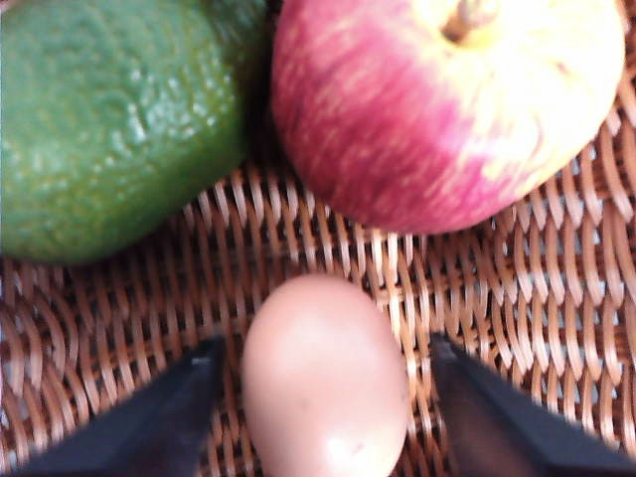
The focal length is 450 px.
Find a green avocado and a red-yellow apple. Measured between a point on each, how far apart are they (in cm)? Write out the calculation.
Green avocado: at (108, 118), depth ≈ 8.4 cm
Red-yellow apple: at (438, 110), depth ≈ 7.5 cm
Gap across the image ≈ 5.9 cm
Depth gap = 8.4 - 7.5 = 0.9 cm
Straight-line distance = sqrt(gap across the image^2 + depth gap^2) = sqrt(5.9^2 + 0.9^2) = 6.0 cm
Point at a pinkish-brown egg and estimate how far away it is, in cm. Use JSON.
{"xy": [327, 388], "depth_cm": 10.6}
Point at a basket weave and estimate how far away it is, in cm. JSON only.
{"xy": [497, 278], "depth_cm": 14.7}
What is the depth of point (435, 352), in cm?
11.5
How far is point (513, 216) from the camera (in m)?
0.139
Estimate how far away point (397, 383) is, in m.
0.113
